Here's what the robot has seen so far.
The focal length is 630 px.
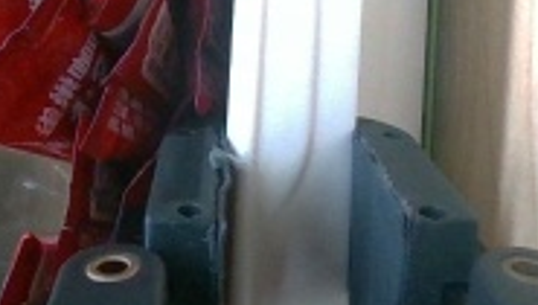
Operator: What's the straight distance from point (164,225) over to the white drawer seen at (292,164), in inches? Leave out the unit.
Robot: 0.8
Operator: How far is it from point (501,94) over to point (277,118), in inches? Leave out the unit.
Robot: 2.6
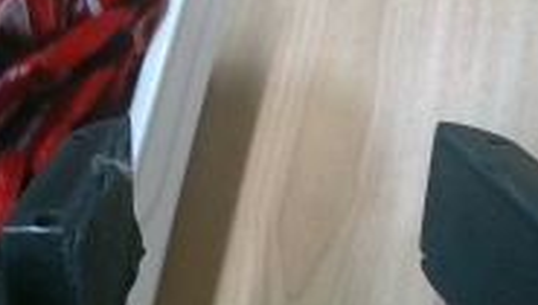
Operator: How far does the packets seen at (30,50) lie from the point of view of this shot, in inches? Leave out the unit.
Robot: 5.7
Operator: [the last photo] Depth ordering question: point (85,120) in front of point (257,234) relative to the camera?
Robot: Yes.
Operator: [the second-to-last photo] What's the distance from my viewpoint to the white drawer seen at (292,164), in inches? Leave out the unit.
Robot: 3.4
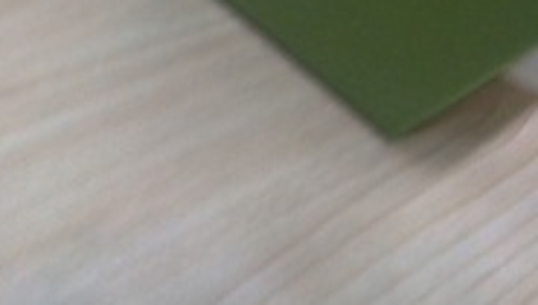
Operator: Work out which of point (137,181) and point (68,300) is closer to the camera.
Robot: point (68,300)
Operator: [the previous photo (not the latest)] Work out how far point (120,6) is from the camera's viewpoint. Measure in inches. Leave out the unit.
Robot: 5.8
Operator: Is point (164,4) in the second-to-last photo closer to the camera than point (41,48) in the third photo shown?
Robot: Yes.
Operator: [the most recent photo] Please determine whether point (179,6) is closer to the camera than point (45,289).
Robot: No.
